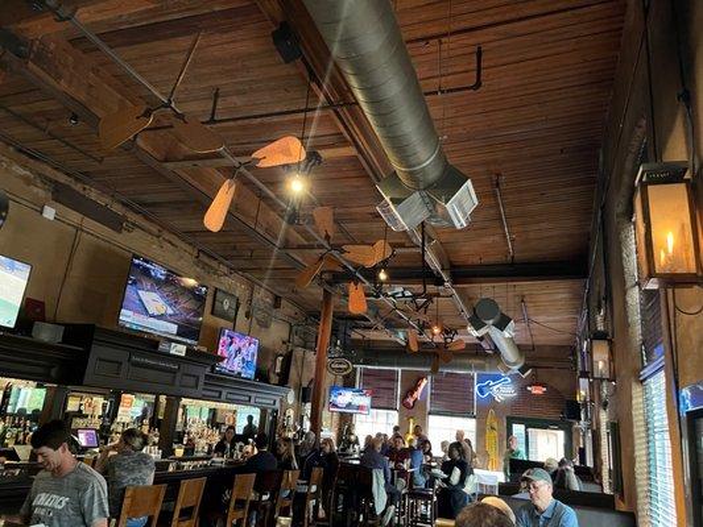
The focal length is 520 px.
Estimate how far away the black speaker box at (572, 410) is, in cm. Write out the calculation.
Opposite edges: (572, 399), (572, 420)
Actual span ≈ 38.8 cm
Span in the image = 420 − 399 = 21 px
Depth = focal length × actual span ÷ span in the image = 520 × 38.8 ÷ 21 = 960.8 cm
